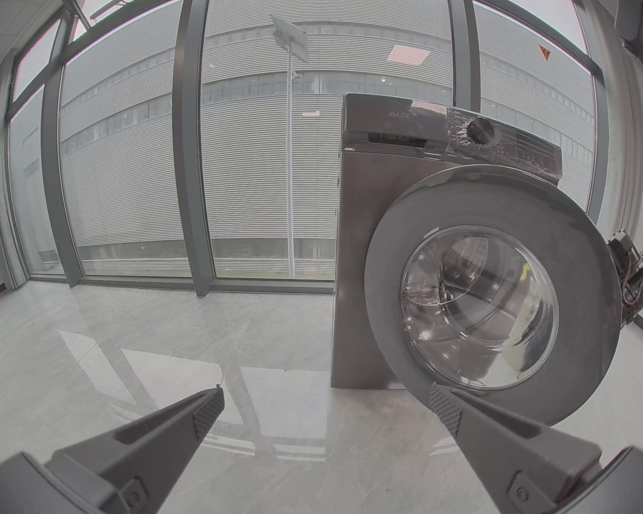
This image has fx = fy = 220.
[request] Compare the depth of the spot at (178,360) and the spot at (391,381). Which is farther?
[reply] spot at (178,360)
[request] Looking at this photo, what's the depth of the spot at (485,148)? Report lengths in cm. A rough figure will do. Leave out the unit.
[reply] 39
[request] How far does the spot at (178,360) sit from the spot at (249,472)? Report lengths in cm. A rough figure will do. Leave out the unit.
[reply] 56
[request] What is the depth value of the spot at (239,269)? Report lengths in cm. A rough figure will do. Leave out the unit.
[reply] 137
